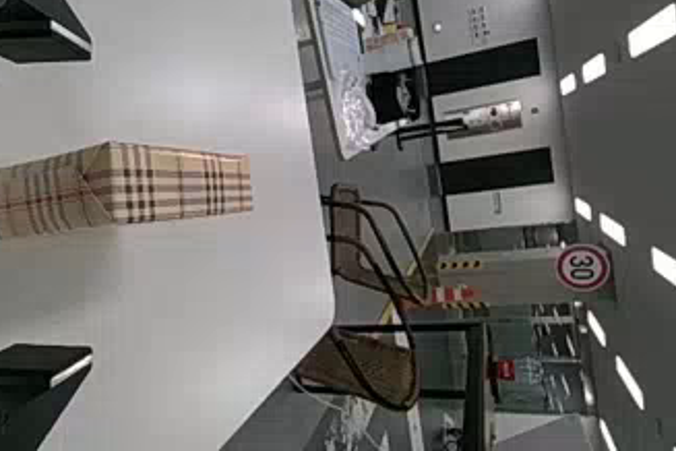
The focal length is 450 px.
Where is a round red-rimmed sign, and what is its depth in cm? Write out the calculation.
Pixel: (584, 267)
Edges: (584, 245), (584, 290)
Apparent span = 290 − 245 = 45 px
Real span ≈ 44.5 cm
Distance from the camera = focal length × real span / apparent span = 450 × 44.5 / 45 = 445.0 cm
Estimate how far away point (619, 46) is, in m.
5.314
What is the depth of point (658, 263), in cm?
479.1
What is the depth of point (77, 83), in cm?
30.1
